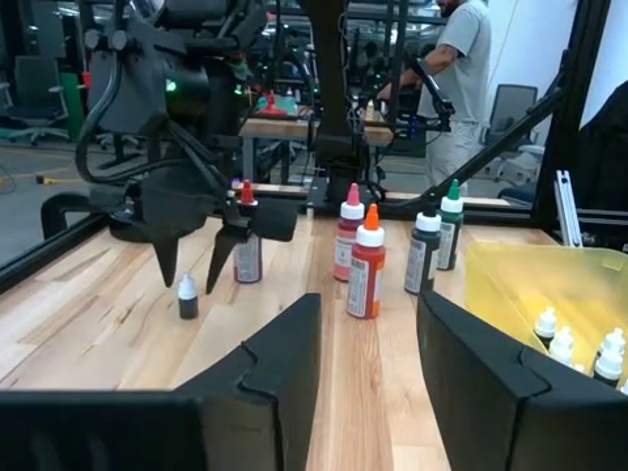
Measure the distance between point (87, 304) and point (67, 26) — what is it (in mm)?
4240

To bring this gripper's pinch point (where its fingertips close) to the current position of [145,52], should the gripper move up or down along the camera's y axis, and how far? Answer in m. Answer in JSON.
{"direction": "up", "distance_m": 0.143}

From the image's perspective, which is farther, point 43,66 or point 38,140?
point 38,140

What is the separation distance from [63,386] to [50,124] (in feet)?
14.248

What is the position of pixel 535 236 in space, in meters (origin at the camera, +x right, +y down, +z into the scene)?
(0.394, 0.001, 0.731)

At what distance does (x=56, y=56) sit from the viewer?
3.724 meters

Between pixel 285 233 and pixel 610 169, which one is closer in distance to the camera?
pixel 285 233

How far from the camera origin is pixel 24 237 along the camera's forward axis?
2.455 metres

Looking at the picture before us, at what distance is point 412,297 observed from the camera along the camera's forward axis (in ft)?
1.615

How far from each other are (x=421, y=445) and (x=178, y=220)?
0.811 feet

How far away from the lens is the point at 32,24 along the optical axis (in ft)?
12.082

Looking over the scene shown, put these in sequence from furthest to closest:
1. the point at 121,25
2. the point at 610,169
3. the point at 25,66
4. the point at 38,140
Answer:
the point at 38,140, the point at 25,66, the point at 610,169, the point at 121,25

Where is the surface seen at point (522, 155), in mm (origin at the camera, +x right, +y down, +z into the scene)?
(1940, -747, 3832)

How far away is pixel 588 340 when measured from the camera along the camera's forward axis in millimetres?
412

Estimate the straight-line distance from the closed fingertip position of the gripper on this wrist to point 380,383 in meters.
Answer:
0.266

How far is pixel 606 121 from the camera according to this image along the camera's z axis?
1.467 m

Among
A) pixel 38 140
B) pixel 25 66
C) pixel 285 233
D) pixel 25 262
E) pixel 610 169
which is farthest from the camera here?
pixel 38 140

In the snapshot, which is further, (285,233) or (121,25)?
(285,233)

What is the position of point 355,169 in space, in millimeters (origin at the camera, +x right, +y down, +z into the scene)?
(71, -112, 718)

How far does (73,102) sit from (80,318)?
4.070 m

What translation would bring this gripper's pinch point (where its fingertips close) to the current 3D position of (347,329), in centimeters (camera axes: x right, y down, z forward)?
(1.9, 7.5, 31.9)

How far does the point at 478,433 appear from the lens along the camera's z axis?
0.070 meters

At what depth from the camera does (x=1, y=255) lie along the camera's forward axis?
223.1cm

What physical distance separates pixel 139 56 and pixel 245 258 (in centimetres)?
25.6

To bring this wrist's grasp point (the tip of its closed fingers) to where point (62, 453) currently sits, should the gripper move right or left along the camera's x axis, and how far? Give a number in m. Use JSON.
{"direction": "left", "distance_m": 0.038}

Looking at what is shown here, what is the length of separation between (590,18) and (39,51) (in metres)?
4.413

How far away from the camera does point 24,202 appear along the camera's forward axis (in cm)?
300.3
